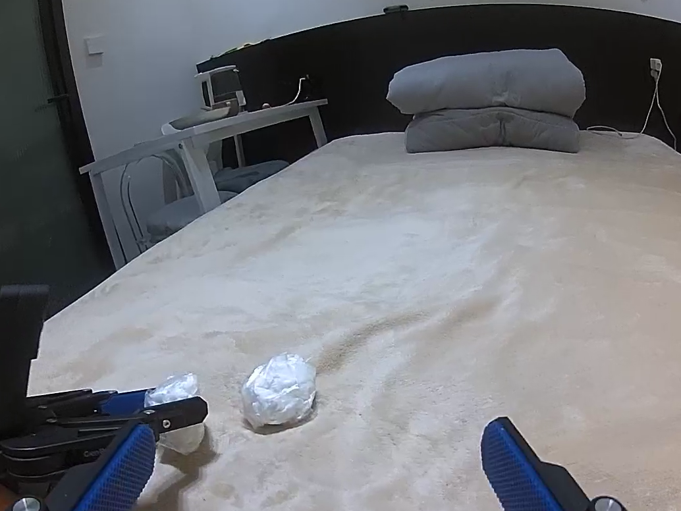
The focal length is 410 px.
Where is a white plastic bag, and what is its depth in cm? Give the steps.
Location: (281, 388)
Endpoints: (241, 394), (315, 385)
Apparent span = √((315 - 241)² + (394 - 385)²) = 75 px
True span ≈ 5.7 cm
Distance = focal length × true span / apparent span = 410 × 5.7 / 75 = 31.2 cm
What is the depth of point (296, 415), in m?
0.302
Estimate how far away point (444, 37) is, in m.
1.391
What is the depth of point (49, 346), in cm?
49.2
